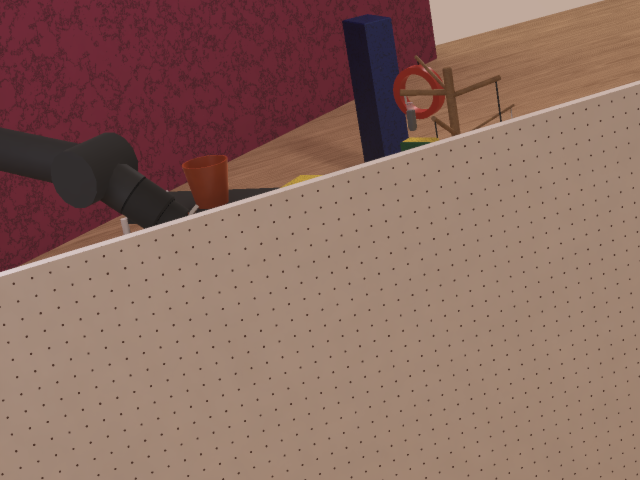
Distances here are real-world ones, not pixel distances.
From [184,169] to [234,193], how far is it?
128mm

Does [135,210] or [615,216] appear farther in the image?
[615,216]

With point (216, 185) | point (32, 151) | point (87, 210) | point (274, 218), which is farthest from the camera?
point (87, 210)

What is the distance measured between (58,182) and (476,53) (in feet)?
18.615

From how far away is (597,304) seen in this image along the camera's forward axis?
7.755 feet

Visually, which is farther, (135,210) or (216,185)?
(216,185)

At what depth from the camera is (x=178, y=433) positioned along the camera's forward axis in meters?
2.055

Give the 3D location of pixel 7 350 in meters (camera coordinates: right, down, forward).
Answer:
(-0.421, 0.149, 1.910)

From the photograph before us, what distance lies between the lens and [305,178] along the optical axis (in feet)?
8.484

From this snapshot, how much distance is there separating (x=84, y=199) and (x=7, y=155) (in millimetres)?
186

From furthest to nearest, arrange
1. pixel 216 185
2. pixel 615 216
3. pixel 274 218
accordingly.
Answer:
pixel 216 185, pixel 615 216, pixel 274 218

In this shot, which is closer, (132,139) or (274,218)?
(274,218)

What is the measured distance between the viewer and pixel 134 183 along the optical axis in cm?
211.8

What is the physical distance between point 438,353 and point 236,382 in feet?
1.141

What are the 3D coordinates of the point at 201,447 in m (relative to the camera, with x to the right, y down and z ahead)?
(-0.174, 0.304, 2.077)

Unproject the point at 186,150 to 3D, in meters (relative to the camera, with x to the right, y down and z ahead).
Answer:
(-0.568, -0.381, 6.029)

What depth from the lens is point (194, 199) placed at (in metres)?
2.621

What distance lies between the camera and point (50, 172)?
2.163 m

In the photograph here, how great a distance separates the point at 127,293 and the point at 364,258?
1.235ft

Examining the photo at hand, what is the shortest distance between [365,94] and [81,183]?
350.2cm

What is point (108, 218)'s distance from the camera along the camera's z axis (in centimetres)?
567.0

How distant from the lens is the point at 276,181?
5828 millimetres

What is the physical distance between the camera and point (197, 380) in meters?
2.051
